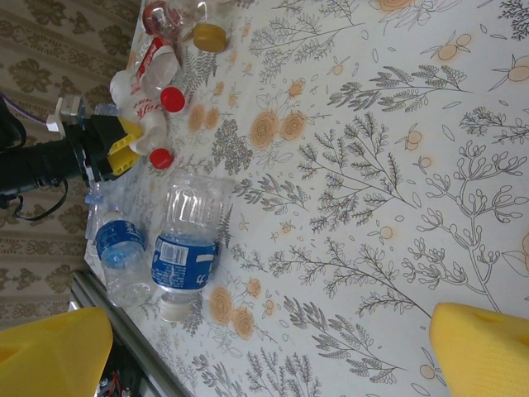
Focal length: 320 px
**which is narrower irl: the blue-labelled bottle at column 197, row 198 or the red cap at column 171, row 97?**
red cap

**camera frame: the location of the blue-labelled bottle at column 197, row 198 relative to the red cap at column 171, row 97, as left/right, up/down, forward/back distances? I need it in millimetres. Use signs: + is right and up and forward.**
[41, -139, -26]

